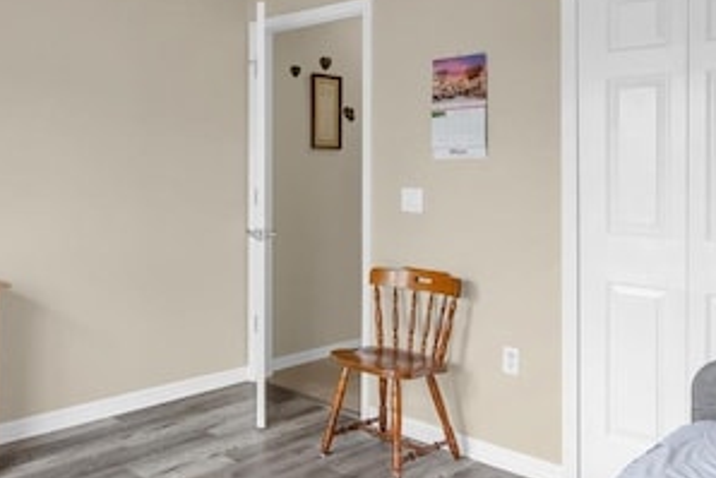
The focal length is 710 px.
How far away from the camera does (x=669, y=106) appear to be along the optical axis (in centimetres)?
297

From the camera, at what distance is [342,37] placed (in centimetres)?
508

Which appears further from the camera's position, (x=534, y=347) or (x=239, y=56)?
(x=239, y=56)

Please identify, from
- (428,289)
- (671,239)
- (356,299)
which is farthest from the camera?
(356,299)

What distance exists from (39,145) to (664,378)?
291 centimetres

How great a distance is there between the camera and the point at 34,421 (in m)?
3.44

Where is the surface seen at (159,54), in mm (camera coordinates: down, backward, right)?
(-1056, -3869, -1129)

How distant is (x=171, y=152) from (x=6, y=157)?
101cm

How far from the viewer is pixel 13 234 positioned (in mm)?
3282

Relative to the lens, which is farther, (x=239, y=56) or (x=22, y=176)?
(x=239, y=56)

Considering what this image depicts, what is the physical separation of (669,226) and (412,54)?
1.40 meters

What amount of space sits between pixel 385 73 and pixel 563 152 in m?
1.01

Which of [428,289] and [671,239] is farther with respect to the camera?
[428,289]

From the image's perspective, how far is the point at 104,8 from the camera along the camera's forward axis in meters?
3.57

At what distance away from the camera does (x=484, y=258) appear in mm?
3487

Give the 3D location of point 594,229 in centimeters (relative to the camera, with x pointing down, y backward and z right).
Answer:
(-6, -318, 94)

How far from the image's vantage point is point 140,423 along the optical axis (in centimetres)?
371

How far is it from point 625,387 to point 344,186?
8.35 ft

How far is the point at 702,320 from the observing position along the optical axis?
2977 millimetres

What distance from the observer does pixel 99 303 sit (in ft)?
12.1

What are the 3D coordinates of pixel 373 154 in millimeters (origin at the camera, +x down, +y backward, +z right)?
(-451, -3818, 64)

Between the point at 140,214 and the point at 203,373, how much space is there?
3.49 ft

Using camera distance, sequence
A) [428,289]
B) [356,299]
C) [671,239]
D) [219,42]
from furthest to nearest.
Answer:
[356,299]
[219,42]
[428,289]
[671,239]
